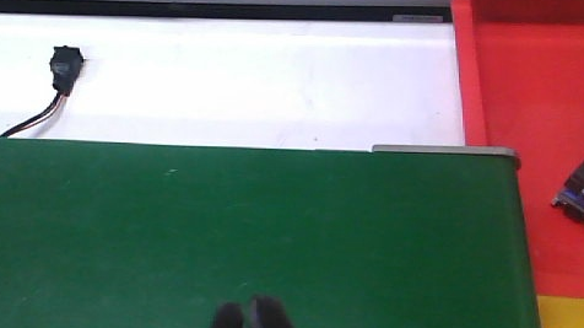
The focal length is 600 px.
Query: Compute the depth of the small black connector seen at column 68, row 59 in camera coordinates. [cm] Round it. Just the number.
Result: 47
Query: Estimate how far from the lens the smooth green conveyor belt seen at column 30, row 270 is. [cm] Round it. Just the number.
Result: 31
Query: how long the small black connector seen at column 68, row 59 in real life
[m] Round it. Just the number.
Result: 0.04
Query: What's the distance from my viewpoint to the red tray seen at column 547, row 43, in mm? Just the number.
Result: 449
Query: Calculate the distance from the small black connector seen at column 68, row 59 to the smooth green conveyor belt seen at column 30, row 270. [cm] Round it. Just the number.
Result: 21
